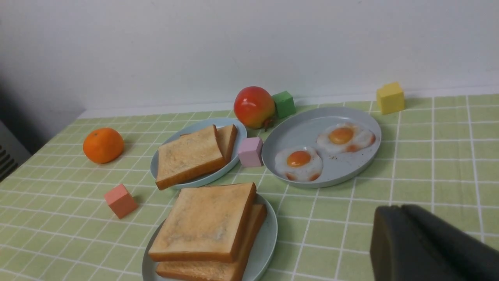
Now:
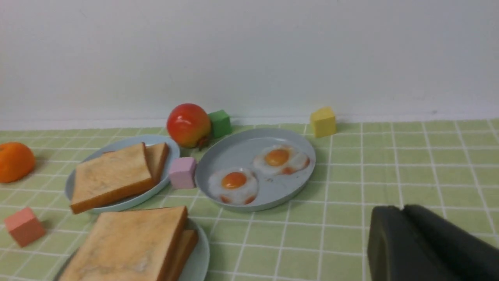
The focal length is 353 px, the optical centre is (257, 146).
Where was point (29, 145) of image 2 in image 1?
[118, 130]
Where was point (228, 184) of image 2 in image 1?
[293, 162]
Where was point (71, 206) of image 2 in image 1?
[156, 183]
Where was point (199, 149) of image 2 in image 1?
[265, 129]
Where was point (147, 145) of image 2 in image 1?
[218, 127]
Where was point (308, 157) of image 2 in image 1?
[373, 135]
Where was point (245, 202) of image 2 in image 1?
[310, 179]
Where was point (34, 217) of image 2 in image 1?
[127, 193]
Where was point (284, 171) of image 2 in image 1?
[348, 149]
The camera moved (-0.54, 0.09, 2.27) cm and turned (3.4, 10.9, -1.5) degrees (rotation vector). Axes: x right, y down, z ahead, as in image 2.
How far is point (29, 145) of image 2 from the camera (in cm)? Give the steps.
In image 1: (118, 130)
Lens distortion: small
Corrected for the turn = (118, 130) rotated by (-3.4, -10.9, 1.5) degrees = (34, 146)
Disparity in x = 34 - 29 = 5 px, too small to triangulate
Depth by eye ≈ 73.6 cm
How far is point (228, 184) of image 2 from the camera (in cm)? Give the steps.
In image 1: (293, 162)
Lens distortion: small
Corrected for the turn = (293, 162) rotated by (-3.4, -10.9, 1.5) degrees = (225, 183)
Disparity in x = 225 - 228 = -3 px, too small to triangulate
Depth by eye ≈ 52.6 cm
